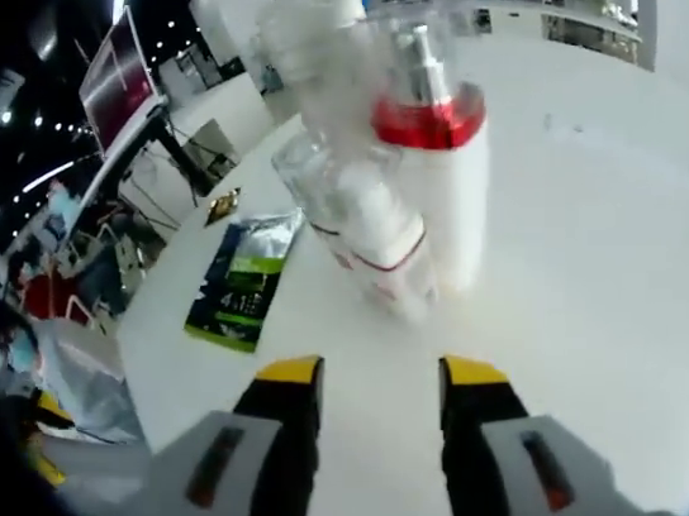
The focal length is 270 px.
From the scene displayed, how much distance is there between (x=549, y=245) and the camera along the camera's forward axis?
154 mm

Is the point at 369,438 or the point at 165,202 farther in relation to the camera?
the point at 165,202

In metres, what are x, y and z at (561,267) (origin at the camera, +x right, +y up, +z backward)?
(0.152, -0.010, -0.142)

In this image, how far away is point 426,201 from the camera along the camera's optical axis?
102 millimetres

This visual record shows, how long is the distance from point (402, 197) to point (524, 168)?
7.37 inches

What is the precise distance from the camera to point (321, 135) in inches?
4.43

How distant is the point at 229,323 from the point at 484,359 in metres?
0.212

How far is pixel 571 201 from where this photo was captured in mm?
161

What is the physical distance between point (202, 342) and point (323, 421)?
153 mm

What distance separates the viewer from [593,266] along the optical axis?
12.9cm

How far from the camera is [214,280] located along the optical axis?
268 mm

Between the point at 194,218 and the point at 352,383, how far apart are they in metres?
0.367

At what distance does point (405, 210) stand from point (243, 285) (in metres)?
0.197

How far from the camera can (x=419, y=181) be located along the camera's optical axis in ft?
0.310

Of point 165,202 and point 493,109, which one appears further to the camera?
point 165,202

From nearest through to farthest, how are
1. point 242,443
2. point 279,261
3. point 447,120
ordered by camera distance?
point 242,443
point 447,120
point 279,261

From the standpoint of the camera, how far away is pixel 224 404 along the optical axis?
0.609 ft

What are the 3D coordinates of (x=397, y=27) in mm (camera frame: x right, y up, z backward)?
(14, 73, -59)

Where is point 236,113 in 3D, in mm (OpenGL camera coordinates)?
(-794, 988, -1551)

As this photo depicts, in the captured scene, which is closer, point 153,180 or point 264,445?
point 264,445

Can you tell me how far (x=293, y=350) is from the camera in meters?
0.192

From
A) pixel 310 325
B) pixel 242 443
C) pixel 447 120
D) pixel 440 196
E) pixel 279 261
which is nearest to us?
pixel 242 443

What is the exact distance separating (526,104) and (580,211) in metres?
0.203
